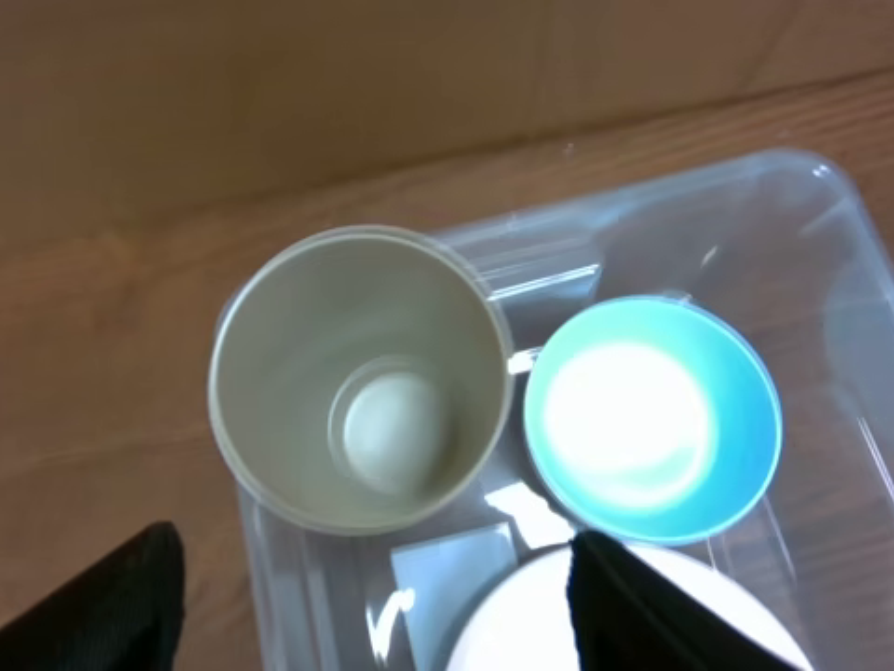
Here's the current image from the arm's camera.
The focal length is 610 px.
- If this photo were printed as a transparency, would the separate blue cup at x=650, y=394 appear on the left or right when viewed face-up?
[1] right
[2] left
- 1
- If you covered the left half of this photo with your hand, would most of the container at x=742, y=233 still be visible?
[1] yes
[2] no
- 1
